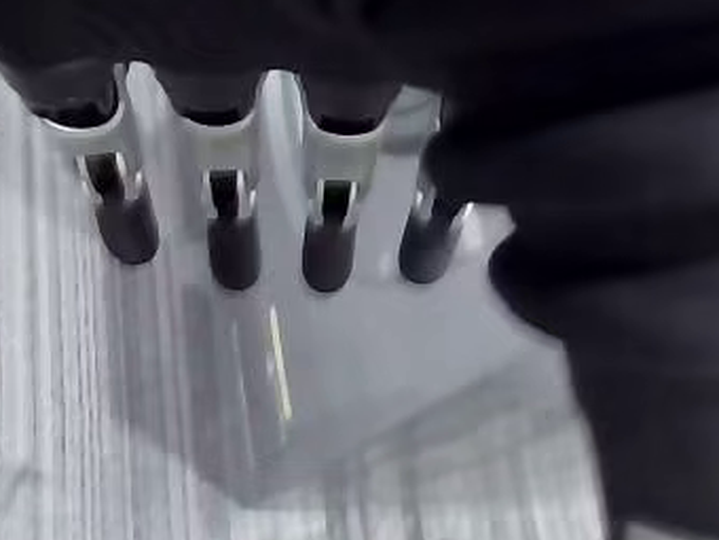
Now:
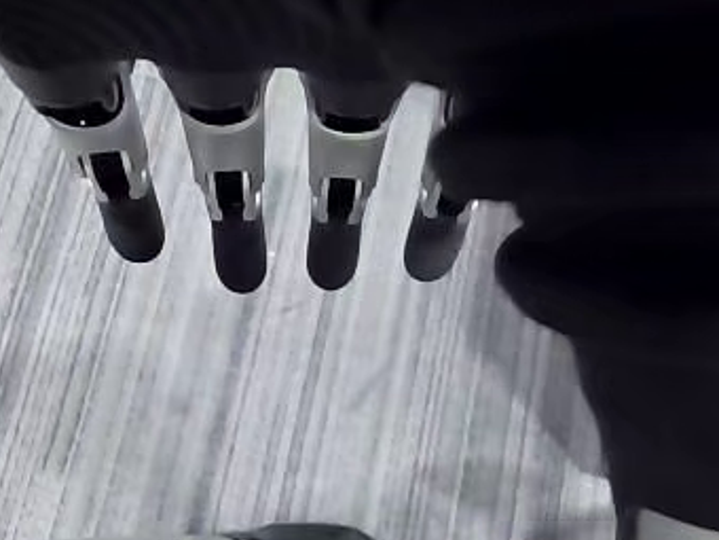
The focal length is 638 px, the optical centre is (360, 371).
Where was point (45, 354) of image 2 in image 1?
out of view
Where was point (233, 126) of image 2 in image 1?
on the gripper
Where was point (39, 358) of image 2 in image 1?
out of view
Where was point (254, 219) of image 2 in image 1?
on the gripper
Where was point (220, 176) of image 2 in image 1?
on the gripper
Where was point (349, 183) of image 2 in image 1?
on the gripper
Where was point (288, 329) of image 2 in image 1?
out of view
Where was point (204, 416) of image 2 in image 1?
out of view
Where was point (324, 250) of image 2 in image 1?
on the gripper
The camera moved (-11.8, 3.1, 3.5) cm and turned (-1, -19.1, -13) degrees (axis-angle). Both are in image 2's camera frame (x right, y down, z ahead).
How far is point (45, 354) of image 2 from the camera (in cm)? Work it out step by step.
Match in image 1: out of view, so can't triangulate
Estimated depth ≈ 54.4 cm
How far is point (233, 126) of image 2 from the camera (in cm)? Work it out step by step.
Match in image 1: it moves with the camera, so can't triangulate
Estimated depth ≈ 12.7 cm
